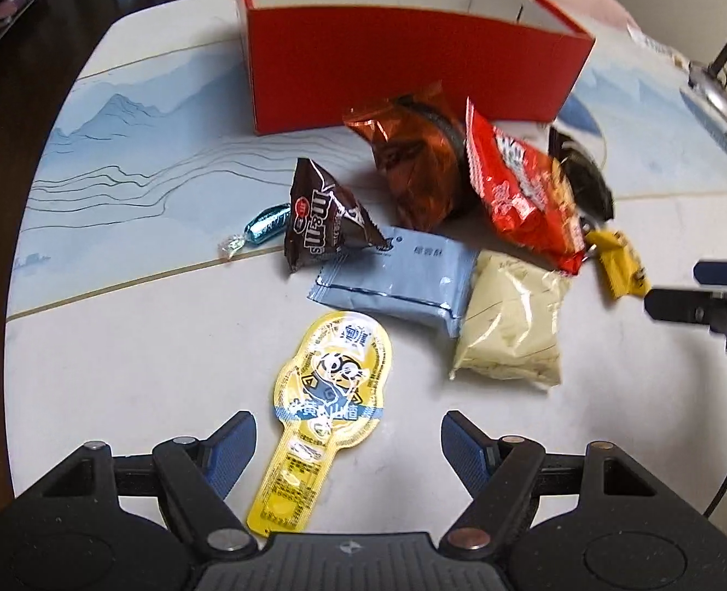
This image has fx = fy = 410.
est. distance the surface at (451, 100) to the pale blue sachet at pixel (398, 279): 179 mm.
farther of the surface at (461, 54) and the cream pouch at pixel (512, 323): The surface at (461, 54).
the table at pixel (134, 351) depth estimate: 202 mm.
